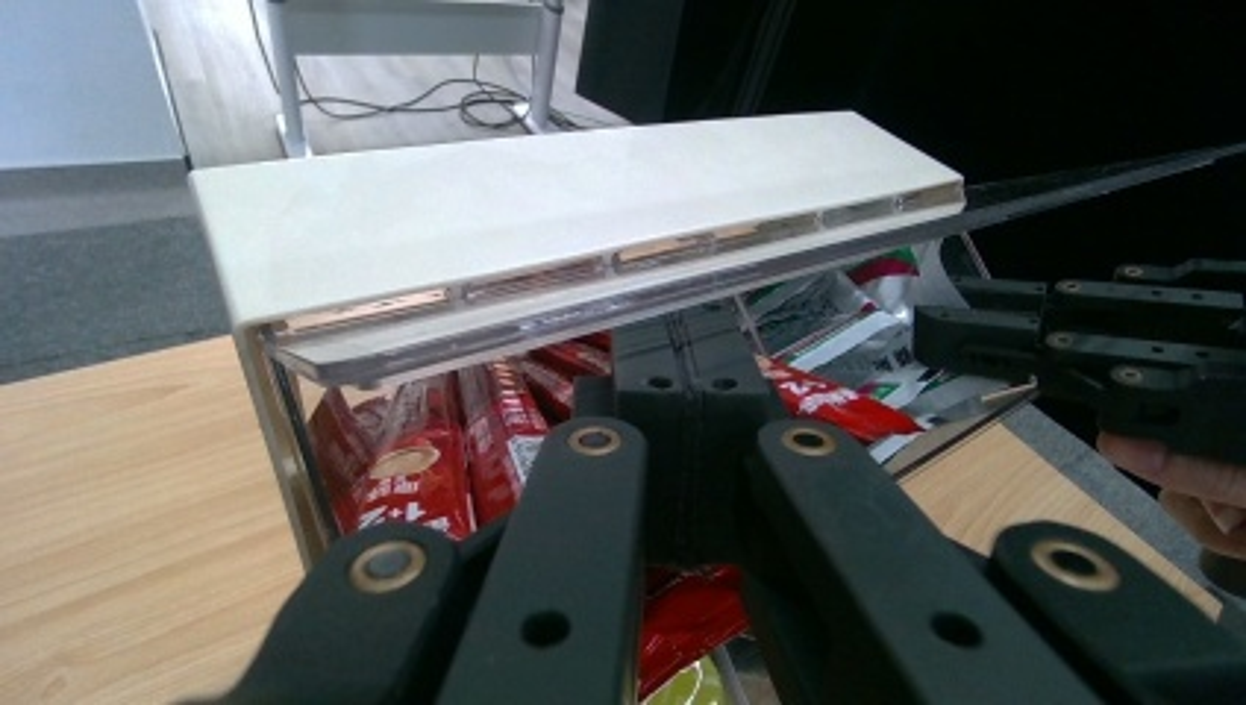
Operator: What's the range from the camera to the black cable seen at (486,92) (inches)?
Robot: 88.9 inches from the camera.
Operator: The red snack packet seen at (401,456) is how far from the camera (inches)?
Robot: Approximately 5.8 inches.
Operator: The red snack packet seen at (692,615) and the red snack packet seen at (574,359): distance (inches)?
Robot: The distance is about 3.6 inches.
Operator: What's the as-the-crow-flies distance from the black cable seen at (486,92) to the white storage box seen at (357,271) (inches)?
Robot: I'd say 92.0 inches.
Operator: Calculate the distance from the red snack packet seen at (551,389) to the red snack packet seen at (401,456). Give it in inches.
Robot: My estimate is 2.0 inches.
